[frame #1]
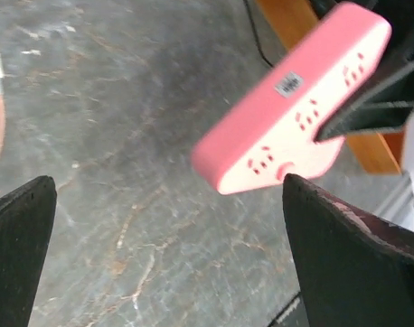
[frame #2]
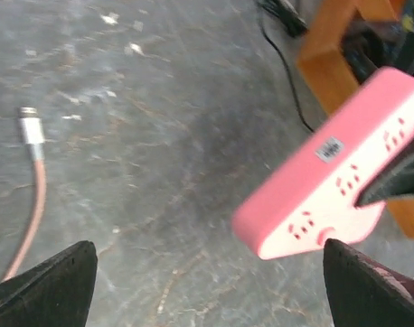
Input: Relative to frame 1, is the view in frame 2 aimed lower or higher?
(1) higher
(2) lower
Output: 1
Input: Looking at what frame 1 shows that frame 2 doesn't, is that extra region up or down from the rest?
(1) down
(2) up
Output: 1
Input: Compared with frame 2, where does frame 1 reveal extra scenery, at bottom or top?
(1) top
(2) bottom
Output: 2
